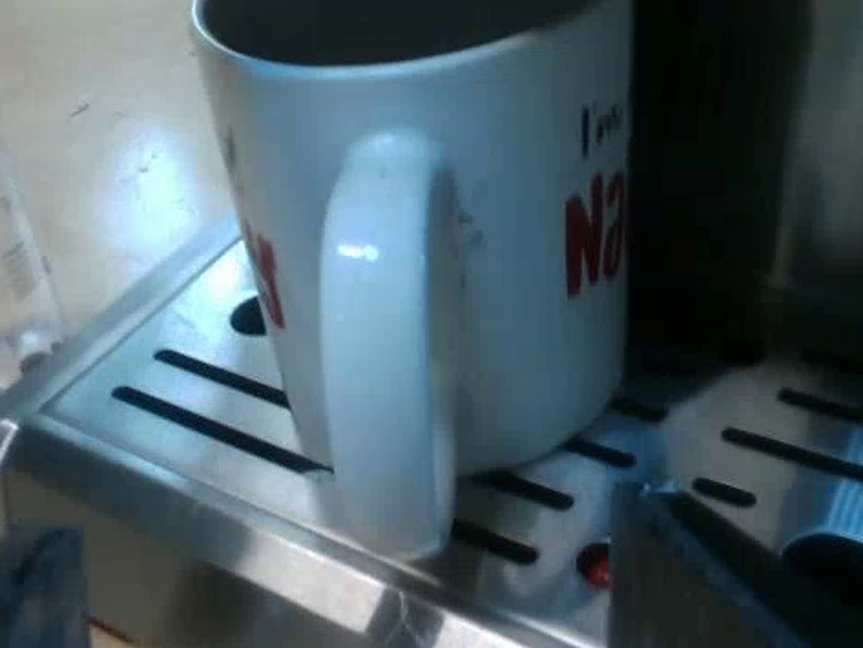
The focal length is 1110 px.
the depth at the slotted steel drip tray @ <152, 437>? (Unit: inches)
10.2 inches.

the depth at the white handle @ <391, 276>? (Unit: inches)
6.5 inches.

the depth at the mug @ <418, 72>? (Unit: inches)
6.9 inches.

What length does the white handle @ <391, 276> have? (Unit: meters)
0.072 meters.

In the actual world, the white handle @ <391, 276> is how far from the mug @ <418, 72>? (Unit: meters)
0.035 meters.

